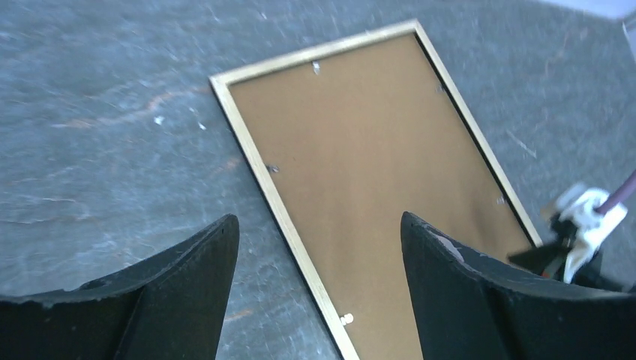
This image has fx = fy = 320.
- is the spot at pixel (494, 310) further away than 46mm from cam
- yes
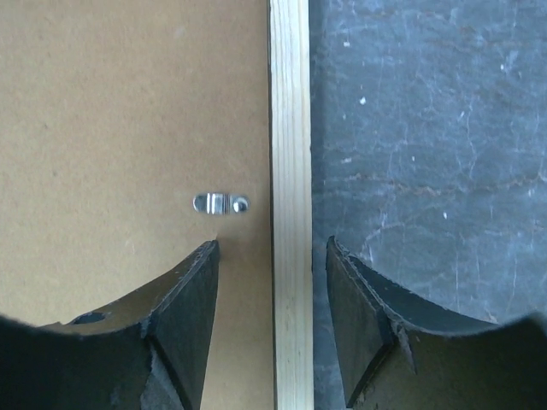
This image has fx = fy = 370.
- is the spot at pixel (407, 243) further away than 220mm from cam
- no
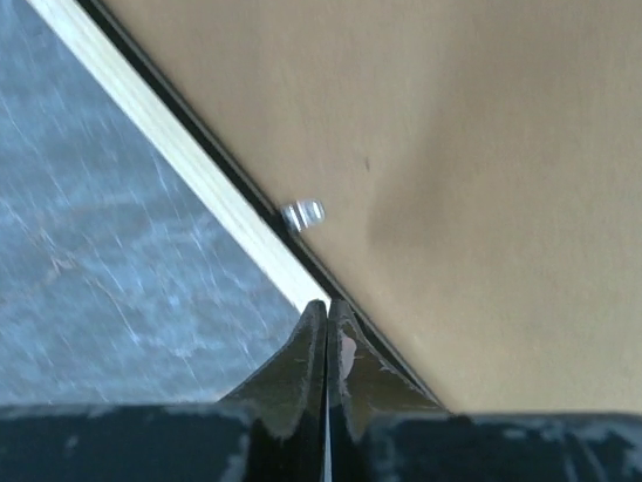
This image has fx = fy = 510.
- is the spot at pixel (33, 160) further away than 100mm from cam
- yes
